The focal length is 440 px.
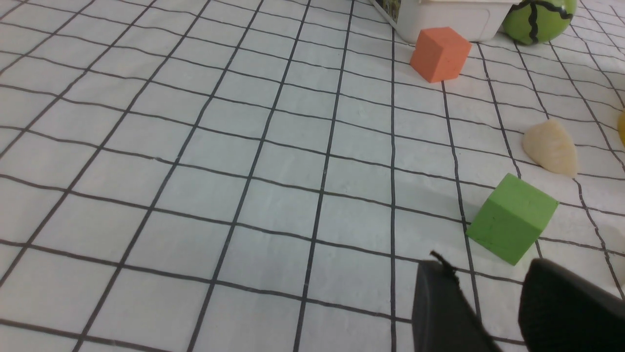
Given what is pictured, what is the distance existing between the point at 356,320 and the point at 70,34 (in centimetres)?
34.2

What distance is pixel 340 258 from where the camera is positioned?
10.21 inches

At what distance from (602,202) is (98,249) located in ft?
1.154

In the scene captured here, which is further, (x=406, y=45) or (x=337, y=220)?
(x=406, y=45)

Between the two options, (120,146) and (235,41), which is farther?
(235,41)

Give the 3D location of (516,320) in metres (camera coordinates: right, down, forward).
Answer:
(0.052, 0.036, 0.115)

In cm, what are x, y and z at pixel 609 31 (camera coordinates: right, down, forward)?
(42.5, -21.7, 63.8)

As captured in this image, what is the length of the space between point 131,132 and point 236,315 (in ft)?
0.520

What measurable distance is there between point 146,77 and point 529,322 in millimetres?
333

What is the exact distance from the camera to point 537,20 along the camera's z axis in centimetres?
49.6

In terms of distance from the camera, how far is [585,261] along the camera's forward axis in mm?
290

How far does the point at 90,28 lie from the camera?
396 millimetres

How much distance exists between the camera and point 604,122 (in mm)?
431

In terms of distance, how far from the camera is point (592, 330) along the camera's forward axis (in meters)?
0.088

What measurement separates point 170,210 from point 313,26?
0.293 meters

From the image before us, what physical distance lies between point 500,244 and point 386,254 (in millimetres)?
72

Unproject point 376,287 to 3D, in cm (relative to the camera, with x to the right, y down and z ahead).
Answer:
(3.4, 6.0, 24.9)

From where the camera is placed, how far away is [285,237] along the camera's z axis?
0.864 ft

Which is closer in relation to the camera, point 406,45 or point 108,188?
point 108,188

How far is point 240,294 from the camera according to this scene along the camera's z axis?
0.232 metres

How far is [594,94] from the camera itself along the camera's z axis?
47.3 centimetres

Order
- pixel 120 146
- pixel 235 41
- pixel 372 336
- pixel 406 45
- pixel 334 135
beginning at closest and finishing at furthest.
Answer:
pixel 372 336 < pixel 120 146 < pixel 334 135 < pixel 235 41 < pixel 406 45

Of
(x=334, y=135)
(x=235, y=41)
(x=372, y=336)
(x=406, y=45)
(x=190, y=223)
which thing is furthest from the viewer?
(x=406, y=45)
